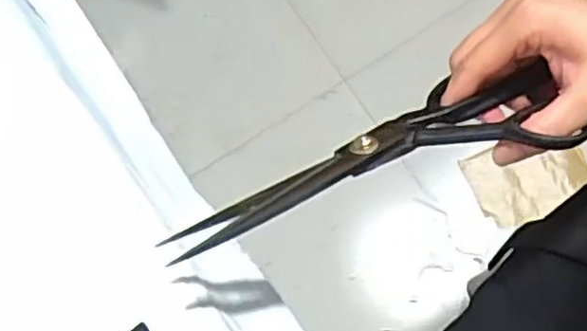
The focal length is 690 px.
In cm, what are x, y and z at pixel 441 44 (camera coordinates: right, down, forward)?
(25.6, -20.9, 116.5)

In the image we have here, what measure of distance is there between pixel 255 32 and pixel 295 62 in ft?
0.301

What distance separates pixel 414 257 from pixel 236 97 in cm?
41.2

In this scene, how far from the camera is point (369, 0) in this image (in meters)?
1.216

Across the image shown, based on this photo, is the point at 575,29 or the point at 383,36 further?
the point at 383,36

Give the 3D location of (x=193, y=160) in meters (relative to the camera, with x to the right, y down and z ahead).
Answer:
(-0.167, -0.008, 1.224)

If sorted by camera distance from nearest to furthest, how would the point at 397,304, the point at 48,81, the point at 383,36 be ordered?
1. the point at 48,81
2. the point at 397,304
3. the point at 383,36

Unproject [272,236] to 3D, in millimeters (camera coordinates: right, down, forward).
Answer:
(-29, 108, 1066)

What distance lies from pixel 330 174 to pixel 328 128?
31.65 inches

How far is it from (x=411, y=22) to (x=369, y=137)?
2.837 ft

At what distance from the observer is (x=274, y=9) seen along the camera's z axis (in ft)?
4.057

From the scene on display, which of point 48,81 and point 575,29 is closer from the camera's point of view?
point 575,29

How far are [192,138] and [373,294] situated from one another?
16.26 inches

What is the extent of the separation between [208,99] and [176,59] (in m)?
0.089

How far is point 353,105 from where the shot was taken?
1.175 m

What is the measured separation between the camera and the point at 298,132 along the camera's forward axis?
117.4 cm

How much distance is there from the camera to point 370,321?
106.2 cm

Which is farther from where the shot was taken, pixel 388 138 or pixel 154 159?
pixel 154 159

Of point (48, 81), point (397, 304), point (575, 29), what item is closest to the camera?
point (575, 29)

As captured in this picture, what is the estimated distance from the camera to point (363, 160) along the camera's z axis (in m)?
0.366

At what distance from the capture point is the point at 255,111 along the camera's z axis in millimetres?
1206

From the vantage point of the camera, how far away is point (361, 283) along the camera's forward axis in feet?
3.521

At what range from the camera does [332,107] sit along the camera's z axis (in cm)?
117.8
